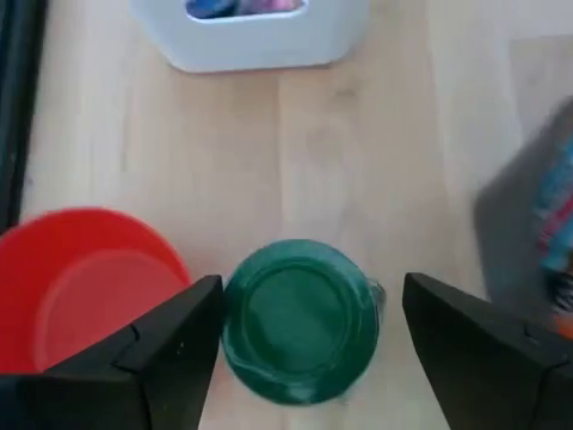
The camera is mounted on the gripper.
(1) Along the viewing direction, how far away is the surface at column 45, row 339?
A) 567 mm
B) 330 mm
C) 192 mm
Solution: C)
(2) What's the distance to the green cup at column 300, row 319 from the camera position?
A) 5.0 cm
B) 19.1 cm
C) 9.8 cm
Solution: C)
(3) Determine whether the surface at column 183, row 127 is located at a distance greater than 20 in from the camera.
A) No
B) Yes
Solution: A)
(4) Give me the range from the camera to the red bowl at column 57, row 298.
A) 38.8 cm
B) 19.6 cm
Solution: B)
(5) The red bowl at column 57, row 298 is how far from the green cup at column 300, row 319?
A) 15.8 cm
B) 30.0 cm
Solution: A)
